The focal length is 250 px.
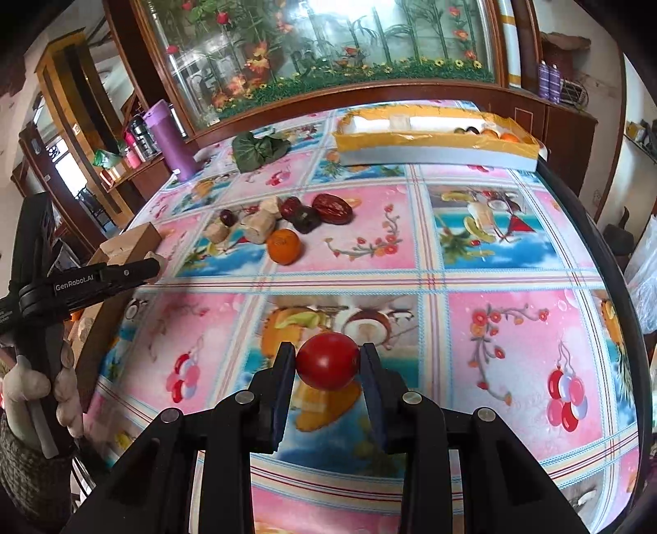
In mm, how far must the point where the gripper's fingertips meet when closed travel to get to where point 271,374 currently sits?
46

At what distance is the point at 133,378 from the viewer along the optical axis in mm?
191

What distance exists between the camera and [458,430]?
6.1 cm

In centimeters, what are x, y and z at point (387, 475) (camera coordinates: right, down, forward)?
(3.5, 10.6, 10.8)

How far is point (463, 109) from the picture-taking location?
13.32 inches

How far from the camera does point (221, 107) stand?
1.138 meters

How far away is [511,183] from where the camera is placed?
233mm

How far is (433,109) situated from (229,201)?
0.403 metres

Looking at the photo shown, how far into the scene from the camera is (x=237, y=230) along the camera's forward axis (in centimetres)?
29.4

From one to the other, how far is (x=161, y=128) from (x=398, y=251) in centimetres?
59.2

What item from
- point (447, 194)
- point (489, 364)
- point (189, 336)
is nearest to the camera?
point (489, 364)

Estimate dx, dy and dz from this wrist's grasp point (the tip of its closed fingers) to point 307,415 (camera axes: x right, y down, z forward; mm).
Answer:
(-12, 46, 14)

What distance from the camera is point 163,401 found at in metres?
0.169

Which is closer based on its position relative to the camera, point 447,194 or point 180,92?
point 447,194

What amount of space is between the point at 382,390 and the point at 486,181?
28.9 centimetres

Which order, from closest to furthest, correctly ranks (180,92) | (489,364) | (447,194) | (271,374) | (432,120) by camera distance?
(271,374)
(489,364)
(447,194)
(432,120)
(180,92)

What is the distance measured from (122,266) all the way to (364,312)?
0.207 m

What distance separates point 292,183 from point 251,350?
0.787 ft

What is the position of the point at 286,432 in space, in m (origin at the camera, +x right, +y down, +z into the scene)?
(-0.025, 0.094, 0.139)

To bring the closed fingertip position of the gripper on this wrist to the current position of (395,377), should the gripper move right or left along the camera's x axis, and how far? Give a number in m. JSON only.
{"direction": "right", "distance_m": 0.025}

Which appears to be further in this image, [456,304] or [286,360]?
[456,304]

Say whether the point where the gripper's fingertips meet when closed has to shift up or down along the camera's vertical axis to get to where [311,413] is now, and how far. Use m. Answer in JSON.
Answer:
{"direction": "down", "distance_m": 0.045}

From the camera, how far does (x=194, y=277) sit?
0.261 meters

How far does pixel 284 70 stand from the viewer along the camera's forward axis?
0.986 m

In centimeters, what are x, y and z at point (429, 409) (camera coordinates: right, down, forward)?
(3.3, 3.9, 6.7)

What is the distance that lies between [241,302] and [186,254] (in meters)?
0.146

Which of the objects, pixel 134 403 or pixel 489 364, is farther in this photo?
pixel 134 403
